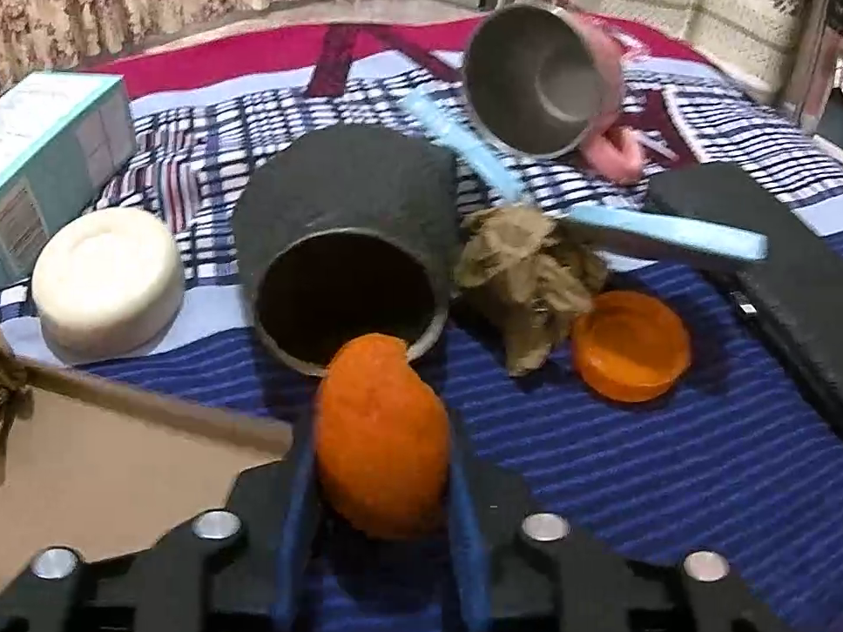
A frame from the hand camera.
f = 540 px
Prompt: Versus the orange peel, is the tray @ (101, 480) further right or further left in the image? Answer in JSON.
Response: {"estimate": "left"}

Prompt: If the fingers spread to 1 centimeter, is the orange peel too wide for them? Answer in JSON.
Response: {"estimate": true}

